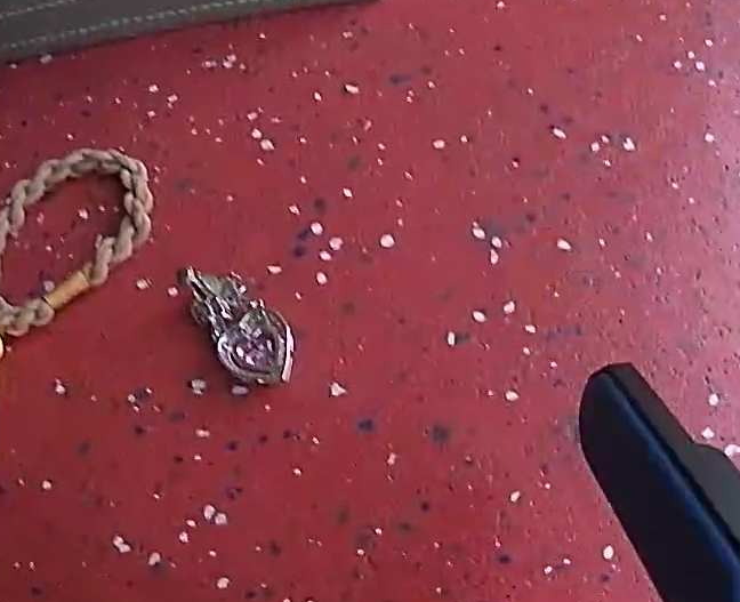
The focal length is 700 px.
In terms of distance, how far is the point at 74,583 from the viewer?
150 mm

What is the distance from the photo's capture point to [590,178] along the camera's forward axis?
0.176 metres

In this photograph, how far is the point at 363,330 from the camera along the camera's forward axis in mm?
169

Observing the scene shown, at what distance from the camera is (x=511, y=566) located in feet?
0.476

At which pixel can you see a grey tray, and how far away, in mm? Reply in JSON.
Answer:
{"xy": [72, 14], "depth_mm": 197}

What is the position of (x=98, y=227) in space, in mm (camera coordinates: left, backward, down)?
(76, -186, -19)

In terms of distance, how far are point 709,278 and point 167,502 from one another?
14.2cm

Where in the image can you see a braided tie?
(63, 238)

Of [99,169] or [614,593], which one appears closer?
[614,593]

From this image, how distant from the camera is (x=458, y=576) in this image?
145 millimetres

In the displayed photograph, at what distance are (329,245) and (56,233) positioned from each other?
0.080 metres

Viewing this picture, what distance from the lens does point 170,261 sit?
0.592 ft

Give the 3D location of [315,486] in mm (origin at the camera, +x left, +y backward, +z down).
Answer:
(11, -156, 42)

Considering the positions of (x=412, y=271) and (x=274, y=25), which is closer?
(x=412, y=271)

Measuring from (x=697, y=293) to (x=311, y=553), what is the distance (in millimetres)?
109

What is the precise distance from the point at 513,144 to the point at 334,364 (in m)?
0.075

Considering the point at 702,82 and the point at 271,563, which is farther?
the point at 702,82

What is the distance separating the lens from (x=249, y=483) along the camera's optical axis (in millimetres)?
157

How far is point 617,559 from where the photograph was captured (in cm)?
14.3

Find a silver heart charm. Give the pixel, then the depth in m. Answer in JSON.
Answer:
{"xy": [243, 335], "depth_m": 0.166}
